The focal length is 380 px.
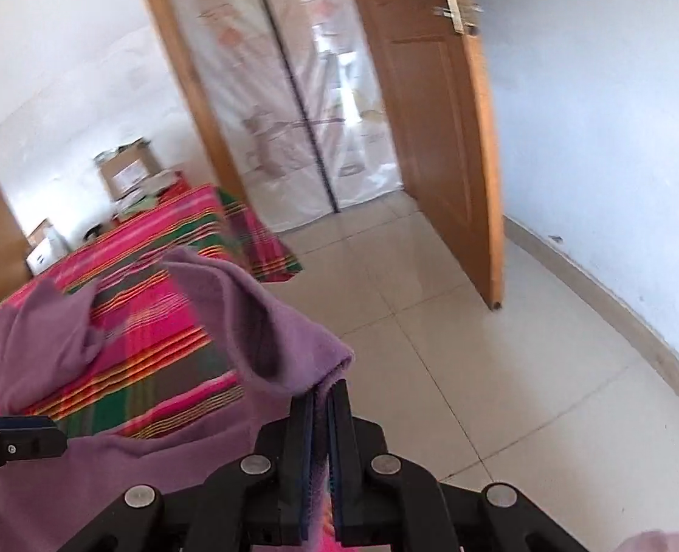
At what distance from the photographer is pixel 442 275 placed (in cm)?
135.2

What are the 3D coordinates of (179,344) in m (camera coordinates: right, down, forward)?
(-0.123, 0.053, 0.267)

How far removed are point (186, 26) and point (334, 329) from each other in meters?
1.461

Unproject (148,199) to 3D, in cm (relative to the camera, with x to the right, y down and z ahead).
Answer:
(-65.8, -27.3, 115.8)

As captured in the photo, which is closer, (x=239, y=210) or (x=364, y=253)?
(x=239, y=210)

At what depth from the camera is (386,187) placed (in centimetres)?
198.3

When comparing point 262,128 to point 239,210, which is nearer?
point 239,210

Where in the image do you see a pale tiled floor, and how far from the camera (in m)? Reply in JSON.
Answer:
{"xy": [537, 383], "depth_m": 0.885}

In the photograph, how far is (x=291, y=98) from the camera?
1625mm

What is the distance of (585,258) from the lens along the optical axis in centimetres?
101.5

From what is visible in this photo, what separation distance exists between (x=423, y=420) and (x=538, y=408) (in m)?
0.310

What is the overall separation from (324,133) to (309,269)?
0.695m

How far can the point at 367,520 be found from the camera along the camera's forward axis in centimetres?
6.2

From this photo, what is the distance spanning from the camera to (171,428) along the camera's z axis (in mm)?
201

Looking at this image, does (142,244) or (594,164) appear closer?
(142,244)

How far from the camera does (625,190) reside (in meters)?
0.747

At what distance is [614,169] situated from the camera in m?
0.761

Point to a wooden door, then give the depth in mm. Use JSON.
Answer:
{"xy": [422, 109], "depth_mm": 1198}

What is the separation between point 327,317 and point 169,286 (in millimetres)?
1017
